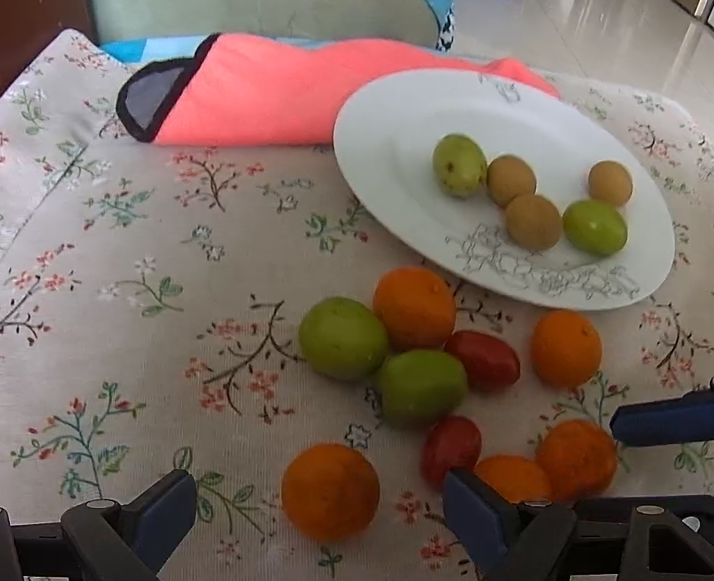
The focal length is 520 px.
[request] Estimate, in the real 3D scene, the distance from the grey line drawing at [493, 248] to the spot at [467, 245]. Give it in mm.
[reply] around 18 millimetres
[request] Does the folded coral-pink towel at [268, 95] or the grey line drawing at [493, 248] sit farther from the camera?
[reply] the folded coral-pink towel
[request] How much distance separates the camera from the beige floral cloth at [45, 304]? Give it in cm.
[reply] around 20.8 centimetres
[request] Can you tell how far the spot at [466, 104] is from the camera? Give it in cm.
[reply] around 32.9 centimetres
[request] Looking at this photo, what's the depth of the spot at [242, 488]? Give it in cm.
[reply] around 16.9 centimetres
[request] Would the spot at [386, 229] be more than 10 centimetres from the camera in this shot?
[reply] yes
